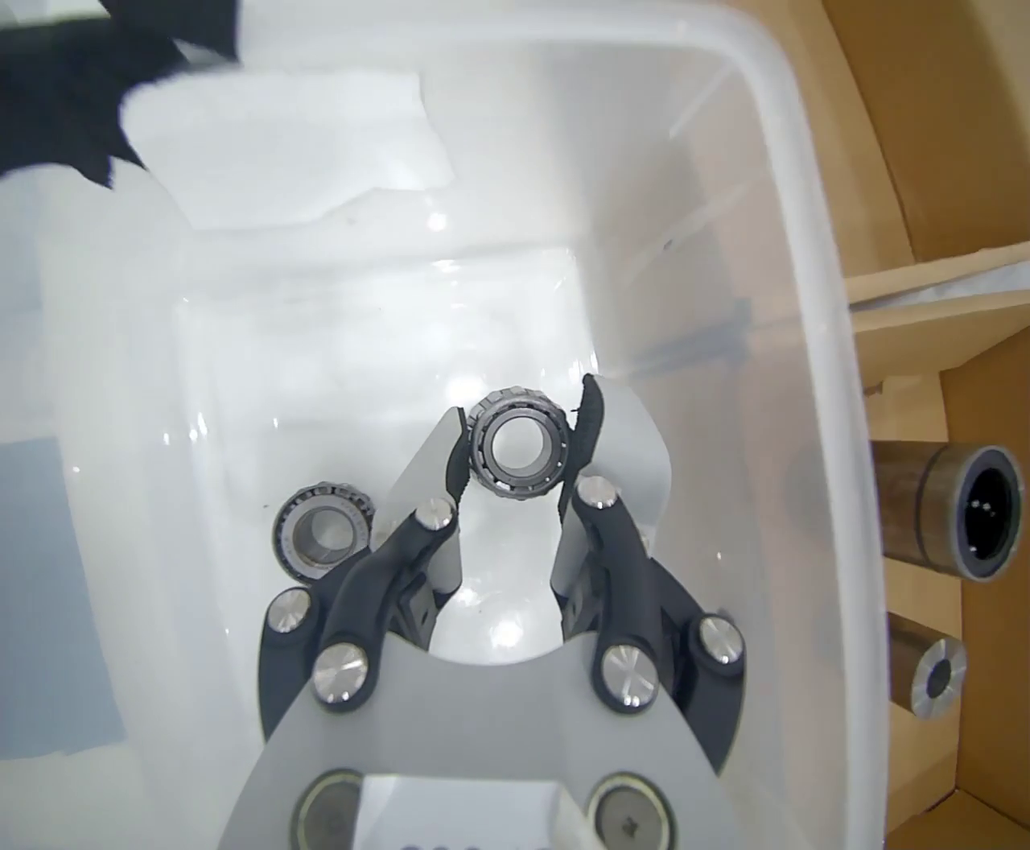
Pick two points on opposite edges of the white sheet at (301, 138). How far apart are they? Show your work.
Actual size ≈ 6.8 cm
Edge pixels: (145, 166), (427, 117)
Size in pixels = √((427 - 145)² + (166 - 117)²) = 286 px
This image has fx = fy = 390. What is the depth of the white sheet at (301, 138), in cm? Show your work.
Distance = focal length × actual size / size in pixels = 390 × 6.8 / 286 = 9.3 cm
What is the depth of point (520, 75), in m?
0.083
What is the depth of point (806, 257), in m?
0.081
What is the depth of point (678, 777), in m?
0.047
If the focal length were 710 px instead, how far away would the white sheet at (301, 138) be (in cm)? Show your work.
Distance = focal length × actual size / size in pixels = 710 × 6.8 / 286 = 16.9 cm
